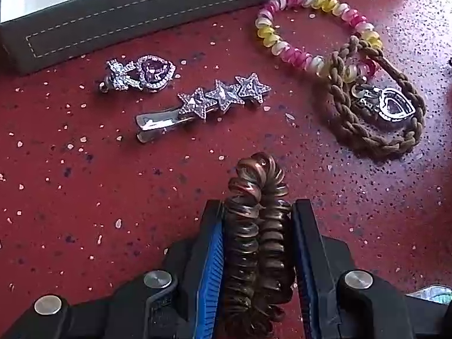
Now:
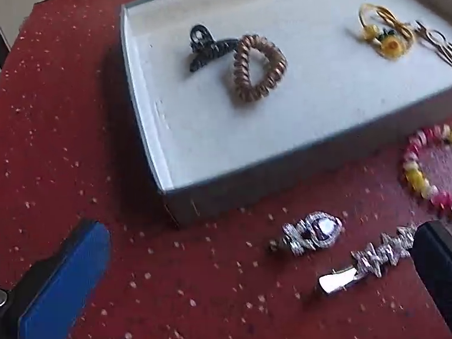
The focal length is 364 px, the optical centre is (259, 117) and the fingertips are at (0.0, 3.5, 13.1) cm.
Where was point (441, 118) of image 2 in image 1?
out of view
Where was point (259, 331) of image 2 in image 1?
[76, 173]
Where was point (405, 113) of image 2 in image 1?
out of view
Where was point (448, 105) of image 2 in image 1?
out of view
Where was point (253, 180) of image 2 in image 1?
[87, 17]
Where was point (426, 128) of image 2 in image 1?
out of view
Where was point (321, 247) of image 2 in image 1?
[150, 90]
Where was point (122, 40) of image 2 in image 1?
out of view
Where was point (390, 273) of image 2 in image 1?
[221, 121]
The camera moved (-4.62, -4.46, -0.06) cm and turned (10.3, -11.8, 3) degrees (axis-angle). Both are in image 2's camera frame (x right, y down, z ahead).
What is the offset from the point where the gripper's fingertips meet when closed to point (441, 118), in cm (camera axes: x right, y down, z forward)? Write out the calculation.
Same point in image 1: out of view, so can't triangulate
Estimated depth ≈ 21.3 cm
Right of the camera ≈ 11.6 cm
Down from the camera ≈ 0.0 cm
From the fingertips = (right, down, depth) - fingertips = (11.6, 0.0, 21.3) - (0.0, 3.5, 13.1) = (11.6, -3.5, 8.2) cm
Is that point where the fingertips would close? no
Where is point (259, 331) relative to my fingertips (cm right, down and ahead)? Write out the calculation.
Same point in image 1: (76, 173)
Lens distortion: too large to triangulate
Estimated depth ≈ 14.4 cm
Right of the camera ≈ 0.0 cm
Down from the camera ≈ 9.7 cm
From the fingertips = (right, down, depth) - fingertips = (0.0, 9.7, 14.4) - (0.0, 3.5, 13.1) = (0.0, 6.2, 1.3) cm
Is that point where the fingertips would close? no
